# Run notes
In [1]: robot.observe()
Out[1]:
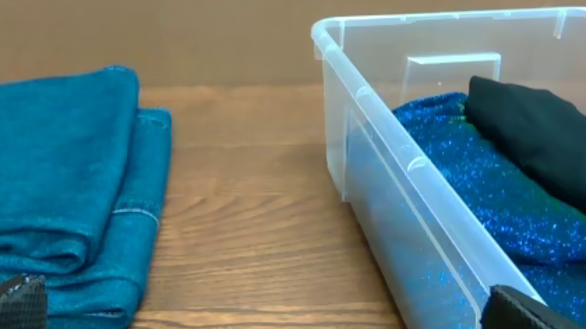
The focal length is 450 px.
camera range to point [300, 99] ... 57 centimetres
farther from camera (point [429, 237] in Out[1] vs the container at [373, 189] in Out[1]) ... the container at [373, 189] in Out[1]
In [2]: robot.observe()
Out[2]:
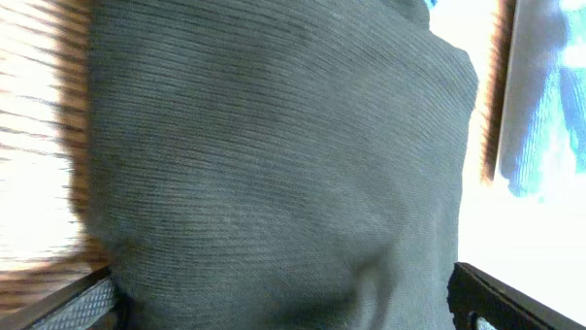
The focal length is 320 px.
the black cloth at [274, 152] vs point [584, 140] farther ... point [584, 140]
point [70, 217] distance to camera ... 9 centimetres
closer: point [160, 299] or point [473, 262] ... point [160, 299]
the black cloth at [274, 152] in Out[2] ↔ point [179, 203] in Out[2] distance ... 3 centimetres
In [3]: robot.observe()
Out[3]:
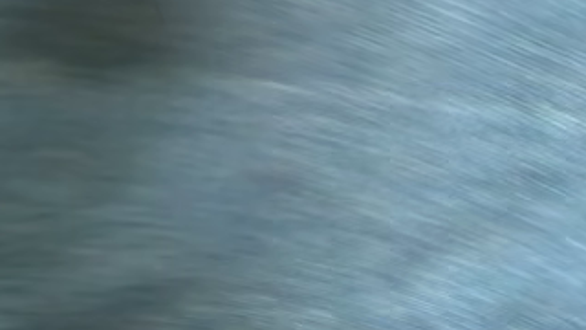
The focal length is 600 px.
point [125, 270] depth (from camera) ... 15 centimetres
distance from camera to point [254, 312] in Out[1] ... 30 centimetres
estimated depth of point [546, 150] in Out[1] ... 32 centimetres
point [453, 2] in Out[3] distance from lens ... 15 centimetres
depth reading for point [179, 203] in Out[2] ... 8 centimetres
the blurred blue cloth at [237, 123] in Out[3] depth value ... 14 centimetres
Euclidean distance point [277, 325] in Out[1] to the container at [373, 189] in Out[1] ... 11 centimetres
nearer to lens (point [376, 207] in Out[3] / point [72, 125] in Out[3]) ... point [72, 125] in Out[3]
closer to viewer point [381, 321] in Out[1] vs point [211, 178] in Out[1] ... point [381, 321] in Out[1]
